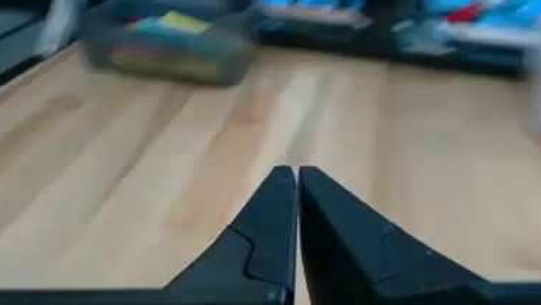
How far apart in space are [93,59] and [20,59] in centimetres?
9.7

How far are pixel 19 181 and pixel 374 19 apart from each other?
0.406 metres

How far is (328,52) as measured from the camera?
0.567m

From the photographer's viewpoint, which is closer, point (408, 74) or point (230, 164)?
point (230, 164)

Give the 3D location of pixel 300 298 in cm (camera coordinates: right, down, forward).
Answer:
(1.7, 8.2, 27.7)

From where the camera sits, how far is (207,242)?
308mm

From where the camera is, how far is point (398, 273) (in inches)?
2.50

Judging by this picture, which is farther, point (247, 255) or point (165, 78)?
point (165, 78)

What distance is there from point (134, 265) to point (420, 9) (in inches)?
16.55

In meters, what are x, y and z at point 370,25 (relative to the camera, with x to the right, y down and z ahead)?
(0.118, -0.151, 0.548)

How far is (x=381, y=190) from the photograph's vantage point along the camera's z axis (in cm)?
36.1

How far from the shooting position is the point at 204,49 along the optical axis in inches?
17.78

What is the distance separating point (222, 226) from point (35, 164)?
0.161 meters

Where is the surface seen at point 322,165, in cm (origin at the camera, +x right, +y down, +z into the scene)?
(4.2, 1.0, 38.3)

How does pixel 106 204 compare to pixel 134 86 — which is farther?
pixel 134 86

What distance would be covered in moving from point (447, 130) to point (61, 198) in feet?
1.093

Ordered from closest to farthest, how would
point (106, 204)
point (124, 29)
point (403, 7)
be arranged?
point (106, 204), point (124, 29), point (403, 7)

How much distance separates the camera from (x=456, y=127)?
443mm

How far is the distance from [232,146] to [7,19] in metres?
0.432

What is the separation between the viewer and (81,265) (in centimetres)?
28.6

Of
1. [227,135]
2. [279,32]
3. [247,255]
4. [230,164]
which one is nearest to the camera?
[247,255]

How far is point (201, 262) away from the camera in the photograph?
0.065m

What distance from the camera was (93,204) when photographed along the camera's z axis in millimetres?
329
